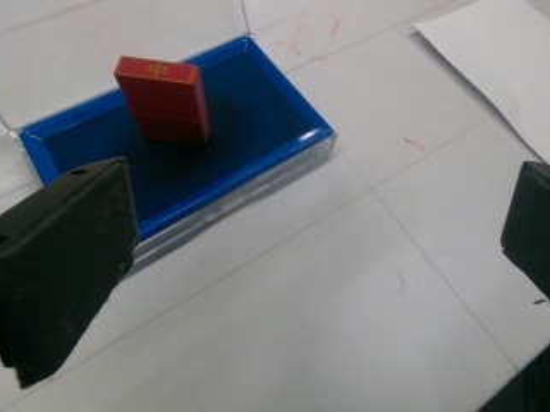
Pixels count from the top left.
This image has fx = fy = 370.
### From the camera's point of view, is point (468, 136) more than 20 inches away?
Nope.

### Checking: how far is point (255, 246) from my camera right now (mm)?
181

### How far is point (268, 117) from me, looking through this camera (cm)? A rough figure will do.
20

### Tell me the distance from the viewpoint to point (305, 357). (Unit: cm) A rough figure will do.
16

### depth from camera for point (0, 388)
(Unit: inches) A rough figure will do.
6

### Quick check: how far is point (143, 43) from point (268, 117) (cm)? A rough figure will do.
11

